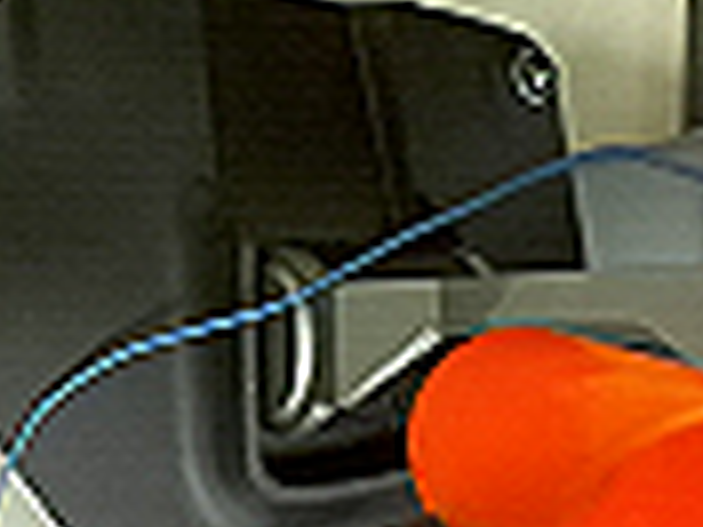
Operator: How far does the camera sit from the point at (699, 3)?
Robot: Depth: 143.3 centimeters.
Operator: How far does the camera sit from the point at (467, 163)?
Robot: Depth: 67.9 centimeters.
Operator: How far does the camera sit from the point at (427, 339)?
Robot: Depth: 39.3 centimeters.
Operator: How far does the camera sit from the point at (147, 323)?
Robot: Depth: 47.0 centimeters.
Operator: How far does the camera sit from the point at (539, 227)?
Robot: Depth: 72.7 centimeters.
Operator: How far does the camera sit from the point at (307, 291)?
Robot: Depth: 43.4 centimeters.
